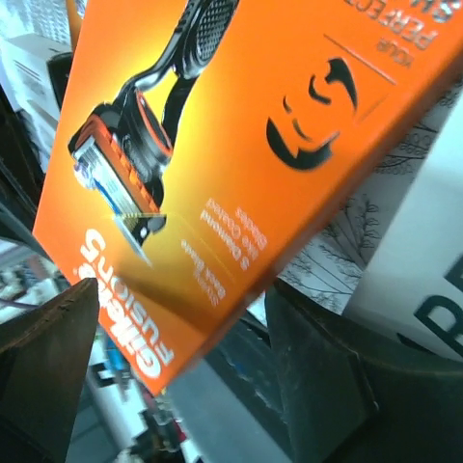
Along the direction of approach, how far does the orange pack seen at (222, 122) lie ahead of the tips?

1.3 cm

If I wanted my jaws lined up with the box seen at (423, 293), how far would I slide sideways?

right by 5.7 cm

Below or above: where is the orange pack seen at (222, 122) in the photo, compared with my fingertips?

above

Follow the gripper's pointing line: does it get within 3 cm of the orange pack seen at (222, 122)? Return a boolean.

false

